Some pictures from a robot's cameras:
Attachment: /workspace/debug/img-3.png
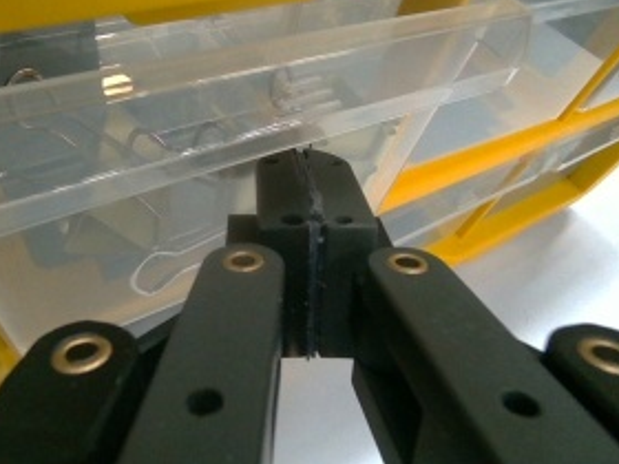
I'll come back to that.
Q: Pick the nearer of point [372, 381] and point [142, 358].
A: point [142, 358]
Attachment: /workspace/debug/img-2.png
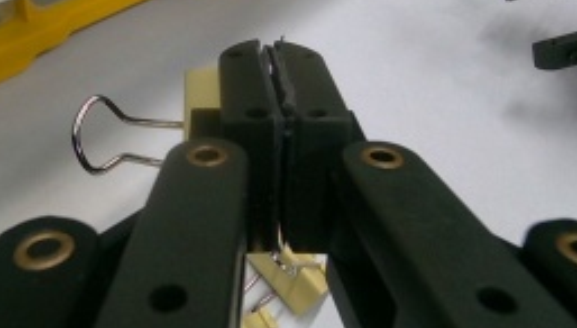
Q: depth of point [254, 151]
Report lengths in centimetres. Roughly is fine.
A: 9 cm
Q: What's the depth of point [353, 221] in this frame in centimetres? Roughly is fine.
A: 8 cm
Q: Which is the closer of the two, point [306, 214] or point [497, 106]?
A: point [306, 214]
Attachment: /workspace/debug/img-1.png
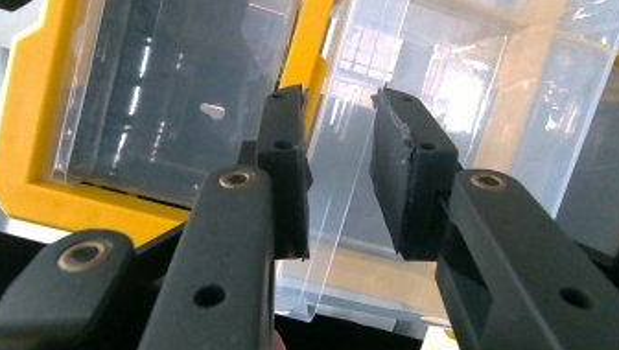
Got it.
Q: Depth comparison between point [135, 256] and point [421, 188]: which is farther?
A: point [421, 188]
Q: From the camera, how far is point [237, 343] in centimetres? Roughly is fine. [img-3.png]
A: 6 cm
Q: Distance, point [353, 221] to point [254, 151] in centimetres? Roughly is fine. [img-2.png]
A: 2 cm
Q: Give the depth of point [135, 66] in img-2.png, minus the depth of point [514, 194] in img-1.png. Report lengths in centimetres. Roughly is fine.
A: 20 cm
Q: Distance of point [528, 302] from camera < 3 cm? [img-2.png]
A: no
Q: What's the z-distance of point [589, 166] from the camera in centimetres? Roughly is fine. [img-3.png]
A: 36 cm
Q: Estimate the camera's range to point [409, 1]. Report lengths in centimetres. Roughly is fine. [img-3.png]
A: 12 cm
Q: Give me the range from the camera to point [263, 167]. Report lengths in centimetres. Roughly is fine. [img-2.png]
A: 9 cm
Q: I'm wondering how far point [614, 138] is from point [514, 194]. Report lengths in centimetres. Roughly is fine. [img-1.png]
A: 15 cm
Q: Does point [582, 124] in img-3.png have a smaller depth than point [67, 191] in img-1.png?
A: no
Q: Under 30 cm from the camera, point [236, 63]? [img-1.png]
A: yes
